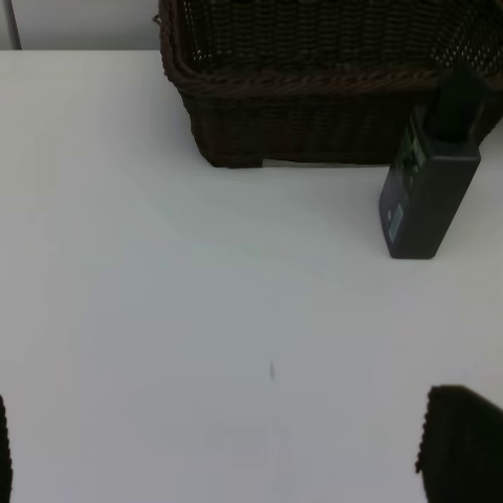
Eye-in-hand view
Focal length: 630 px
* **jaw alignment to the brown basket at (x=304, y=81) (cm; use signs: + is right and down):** (8, -1)
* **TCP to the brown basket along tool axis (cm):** 37
